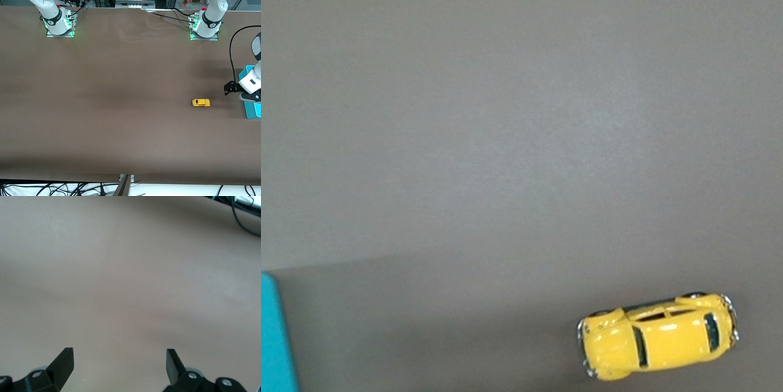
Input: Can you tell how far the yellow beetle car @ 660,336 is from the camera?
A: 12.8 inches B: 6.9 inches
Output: A
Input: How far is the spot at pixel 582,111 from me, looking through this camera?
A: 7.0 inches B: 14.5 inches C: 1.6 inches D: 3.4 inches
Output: B
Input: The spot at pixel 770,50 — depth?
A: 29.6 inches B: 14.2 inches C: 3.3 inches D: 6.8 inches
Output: B
